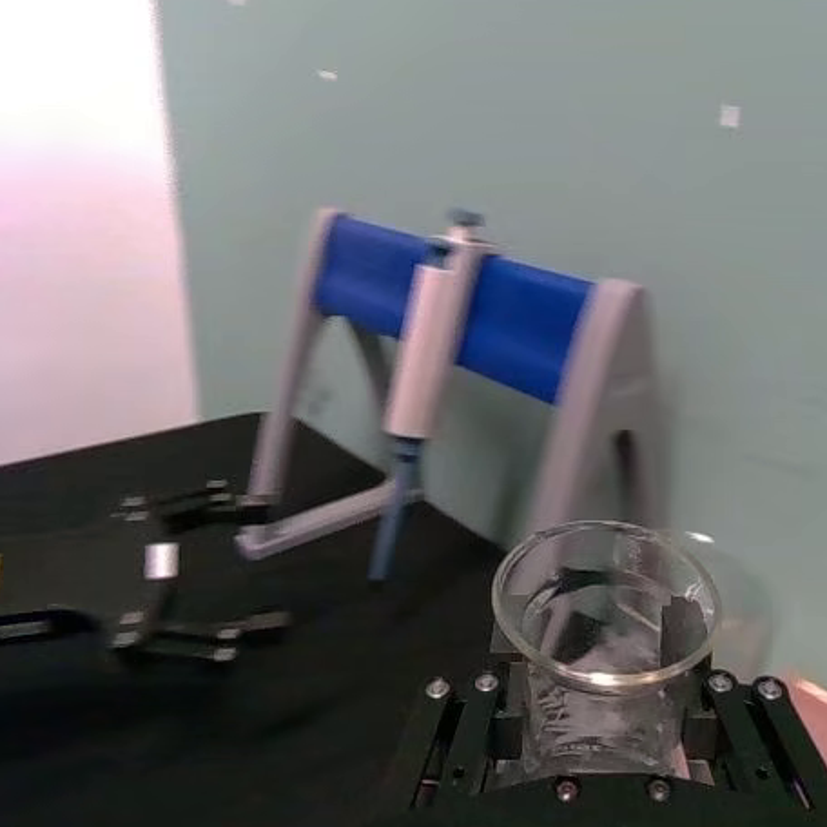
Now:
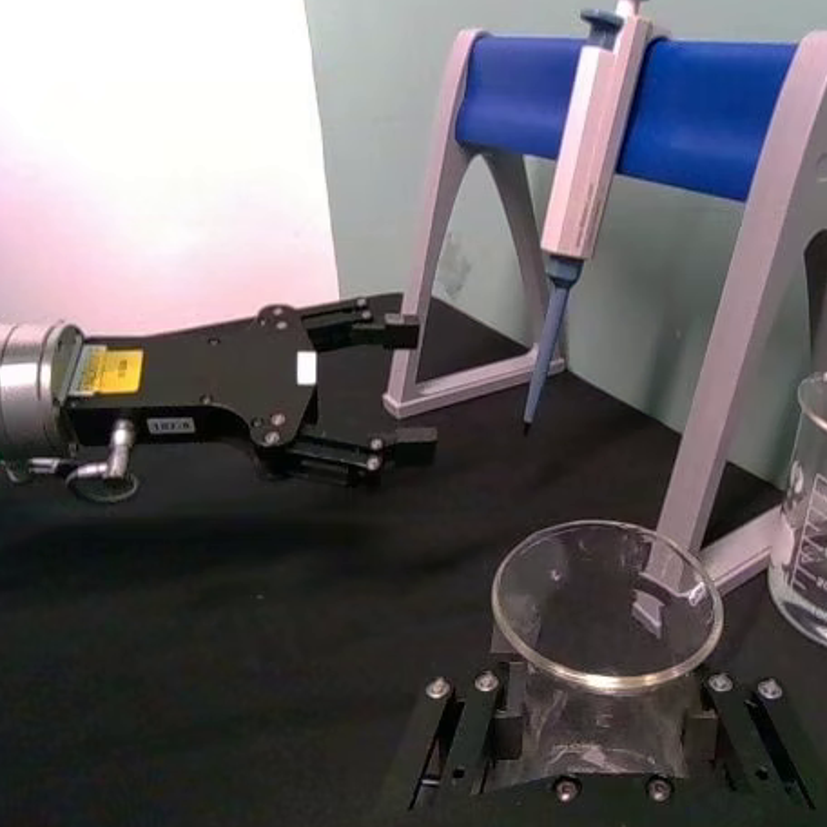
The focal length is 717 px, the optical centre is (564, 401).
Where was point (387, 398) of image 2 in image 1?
[242, 542]
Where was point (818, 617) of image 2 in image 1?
hidden
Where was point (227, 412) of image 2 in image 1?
[78, 614]
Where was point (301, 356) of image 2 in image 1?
[156, 549]
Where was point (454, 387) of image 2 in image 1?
[312, 524]
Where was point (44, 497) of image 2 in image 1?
out of view
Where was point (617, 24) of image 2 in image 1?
[450, 249]
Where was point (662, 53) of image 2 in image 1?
[494, 268]
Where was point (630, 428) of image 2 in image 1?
[482, 560]
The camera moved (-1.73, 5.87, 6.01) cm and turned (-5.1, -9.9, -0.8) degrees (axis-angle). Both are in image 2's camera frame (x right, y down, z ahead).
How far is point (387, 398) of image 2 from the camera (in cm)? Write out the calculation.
Same point in image 1: (242, 542)
Lens distortion: small
Without the rotation = (242, 542) rotated by (5.1, 9.9, 0.8) degrees = (383, 467)
Parallax in y = 467 - 398 = 69 px
Pixels from centre = 467 - 401 = 66 px
Depth = (focal length * move down - pixels from centre * move ahead) / parallax = (717 * 5.87 - 66 * 6.01) / 69 = (4208.79 - 396.66) / 69 = 3812.13 / 69 = 55.2 cm
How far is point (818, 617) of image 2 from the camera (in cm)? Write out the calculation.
Same point in image 1: hidden, so can't triangulate
Depth by eye ≈ 34.8 cm
